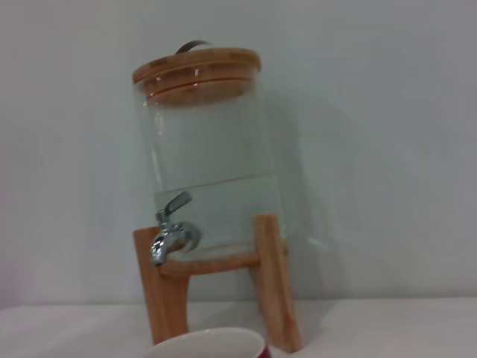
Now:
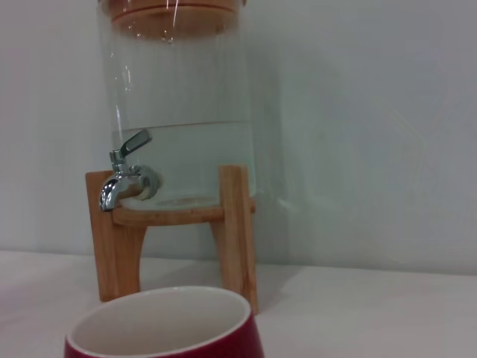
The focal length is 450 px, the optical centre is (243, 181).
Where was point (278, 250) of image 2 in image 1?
[313, 285]
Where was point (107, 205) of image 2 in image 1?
[158, 260]
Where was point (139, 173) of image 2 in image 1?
[181, 228]
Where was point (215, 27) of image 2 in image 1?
[236, 95]
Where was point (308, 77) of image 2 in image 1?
[323, 124]
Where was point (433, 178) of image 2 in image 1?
[451, 206]
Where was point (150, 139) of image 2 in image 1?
[190, 198]
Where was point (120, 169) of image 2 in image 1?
[165, 227]
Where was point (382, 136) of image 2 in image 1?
[398, 171]
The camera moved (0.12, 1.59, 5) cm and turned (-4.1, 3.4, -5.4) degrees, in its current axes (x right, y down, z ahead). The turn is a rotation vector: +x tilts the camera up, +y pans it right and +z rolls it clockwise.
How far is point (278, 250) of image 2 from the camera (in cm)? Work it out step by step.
In image 1: (313, 285)
Lens distortion: small
Without the rotation = (313, 285) rotated by (4.1, -3.4, 5.4) degrees = (277, 256)
Shift in y = 256 − 250 = 6 px, too small to triangulate
Depth by eye ≈ 59.2 cm
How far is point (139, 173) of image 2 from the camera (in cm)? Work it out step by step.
In image 1: (181, 228)
Lens distortion: small
Without the rotation = (181, 228) rotated by (4.1, -3.4, 5.4) degrees = (151, 189)
Shift in y = 189 − 173 = 16 px
Pixels from centre = 189 − 181 = 8 px
Depth = (focal length × move down − pixels from centre × move ahead) ÷ shift = (450 × 1.59 − 8 × 5) ÷ 16 = (715.5 − 40) ÷ 16 = 675.5 ÷ 16 = 42.2 cm
